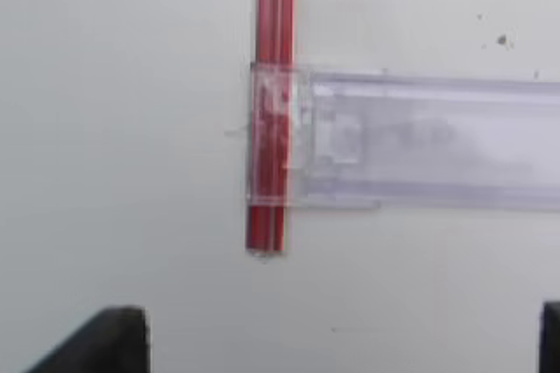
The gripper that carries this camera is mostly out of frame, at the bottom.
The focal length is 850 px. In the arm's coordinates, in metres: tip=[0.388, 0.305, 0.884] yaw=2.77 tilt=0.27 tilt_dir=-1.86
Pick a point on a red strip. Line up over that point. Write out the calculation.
Red strip: at (263, 221)
Going straight down, the gripper lands at: (347, 220)
Offset right in the image ≈ -0.024 m
Offset up in the image ≈ 0.000 m
Image right, in the arm's axes = (cos(yaw), sin(yaw)) = (cos(2.77), sin(2.77)) = (-0.932, 0.363)
Image up, in the arm's axes = (-sin(yaw), cos(yaw)) = (-0.363, -0.932)
Move = offset right × image right + offset up × image up = -0.024 × (-0.932, 0.363) + 0.000 × (-0.363, -0.932) = (0.022, -0.009) m
Goal = tip + move = (0.388, 0.305) + (0.022, -0.009) = (0.410, 0.296) m
Length of the move = √(0.022² + (-0.009)²) = 0.024 m
Lined up already (within 0.02 m)? 0.024 ≥ 0.02, so no
